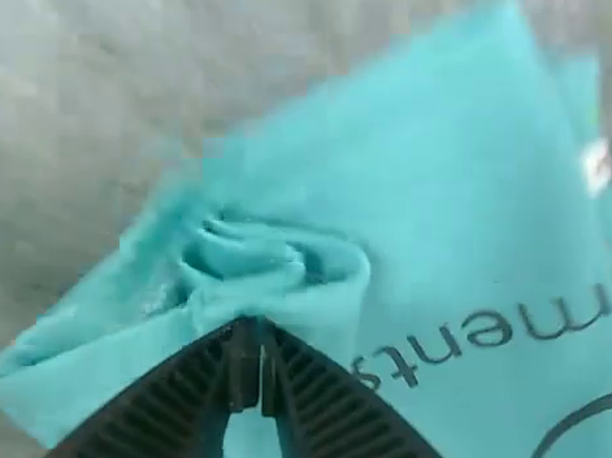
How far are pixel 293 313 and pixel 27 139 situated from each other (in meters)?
0.077

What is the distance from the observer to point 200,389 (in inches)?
4.25

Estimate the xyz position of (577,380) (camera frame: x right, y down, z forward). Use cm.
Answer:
(7.0, 3.9, 15.2)

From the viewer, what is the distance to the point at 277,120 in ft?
0.456

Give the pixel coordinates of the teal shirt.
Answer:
[455,229]

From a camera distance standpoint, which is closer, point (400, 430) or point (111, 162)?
point (400, 430)

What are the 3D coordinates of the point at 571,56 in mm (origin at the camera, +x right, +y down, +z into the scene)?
(65, -42, 145)

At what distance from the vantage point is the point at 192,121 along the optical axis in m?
0.144

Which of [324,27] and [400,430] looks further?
[324,27]

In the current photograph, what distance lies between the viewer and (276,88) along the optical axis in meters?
0.143

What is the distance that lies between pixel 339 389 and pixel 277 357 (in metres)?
0.016

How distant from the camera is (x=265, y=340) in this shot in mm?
127

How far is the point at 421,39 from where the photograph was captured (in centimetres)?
14.1

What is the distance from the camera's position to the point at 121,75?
14.0 centimetres

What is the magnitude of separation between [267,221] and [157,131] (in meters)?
0.035

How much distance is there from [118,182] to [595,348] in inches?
5.02

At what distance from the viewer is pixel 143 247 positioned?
0.142 m
